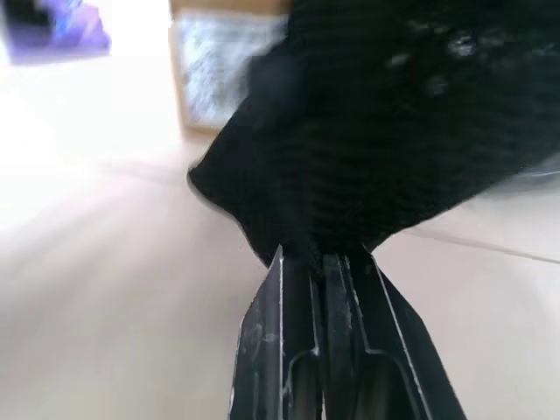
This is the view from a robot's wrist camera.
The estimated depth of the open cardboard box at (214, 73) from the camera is 9 inches.
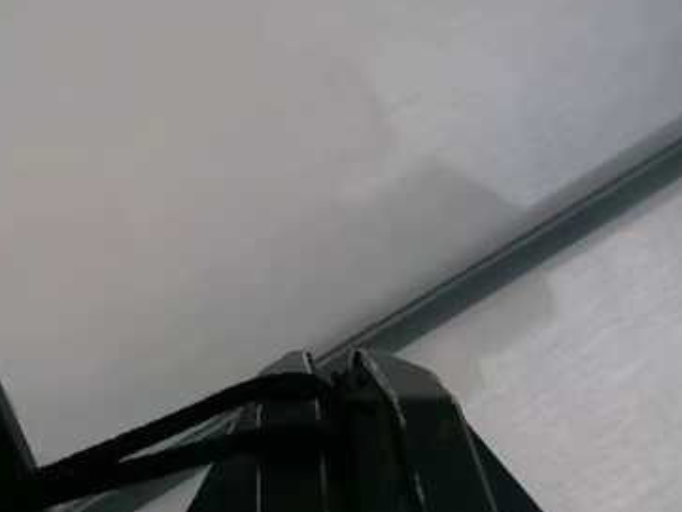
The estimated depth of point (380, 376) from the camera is 3 inches.
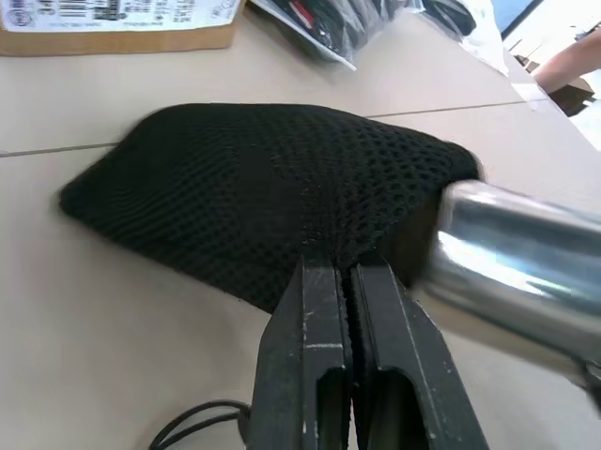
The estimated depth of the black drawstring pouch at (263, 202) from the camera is 5 inches.
